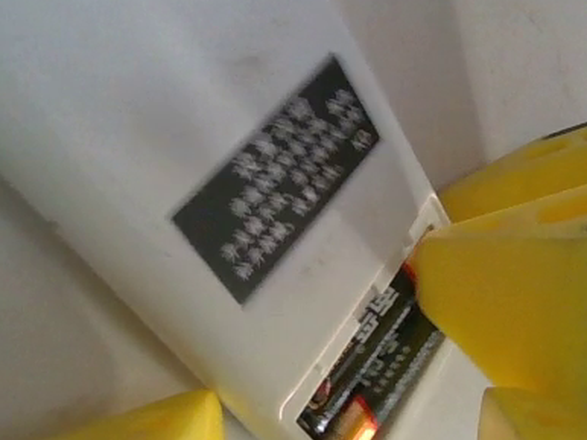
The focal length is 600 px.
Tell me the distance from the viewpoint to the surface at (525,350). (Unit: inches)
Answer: Approximately 3.5 in.
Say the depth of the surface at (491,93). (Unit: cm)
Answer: Roughly 14.7 cm from the viewpoint.
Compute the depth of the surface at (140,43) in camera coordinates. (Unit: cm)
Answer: Close to 7.5 cm.
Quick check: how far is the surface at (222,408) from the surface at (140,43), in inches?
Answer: 2.4 in
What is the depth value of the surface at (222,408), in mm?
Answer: I'd estimate 104 mm.
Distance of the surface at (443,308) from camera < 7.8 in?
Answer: Yes
